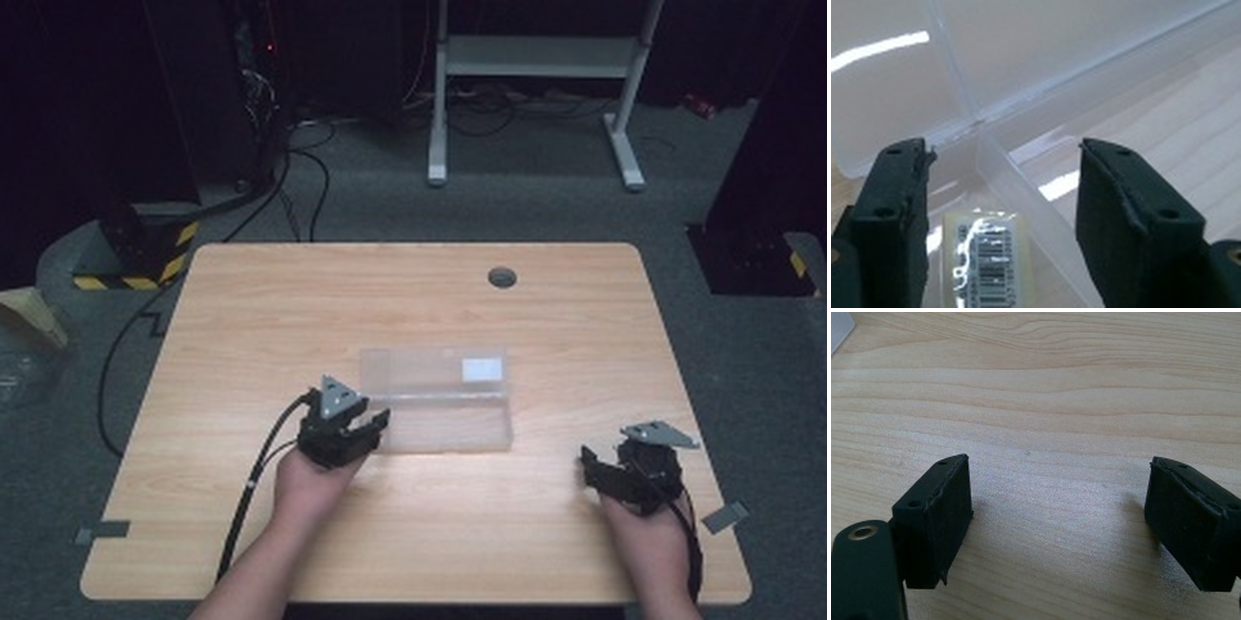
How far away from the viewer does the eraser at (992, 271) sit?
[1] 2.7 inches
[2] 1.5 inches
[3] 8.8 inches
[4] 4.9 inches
4
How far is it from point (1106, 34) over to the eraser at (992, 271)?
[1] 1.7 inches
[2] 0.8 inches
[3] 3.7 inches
3
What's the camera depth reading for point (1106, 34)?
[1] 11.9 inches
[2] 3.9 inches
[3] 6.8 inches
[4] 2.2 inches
3
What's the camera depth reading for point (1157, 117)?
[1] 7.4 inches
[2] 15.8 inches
1
